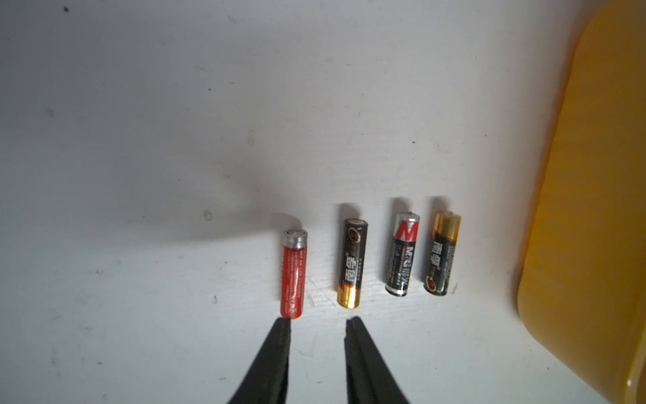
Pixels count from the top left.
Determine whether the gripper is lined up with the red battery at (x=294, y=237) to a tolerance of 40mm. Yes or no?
yes

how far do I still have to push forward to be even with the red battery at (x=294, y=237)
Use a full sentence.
The forward distance from the fingertips along the gripper's pointing direction to the red battery at (x=294, y=237) is 39mm.

